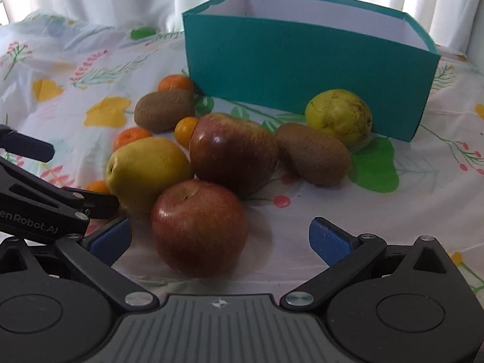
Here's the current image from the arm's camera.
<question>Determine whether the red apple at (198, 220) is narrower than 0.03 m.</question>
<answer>No</answer>
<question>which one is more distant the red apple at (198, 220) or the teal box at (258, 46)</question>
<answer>The more distant is the teal box.</answer>
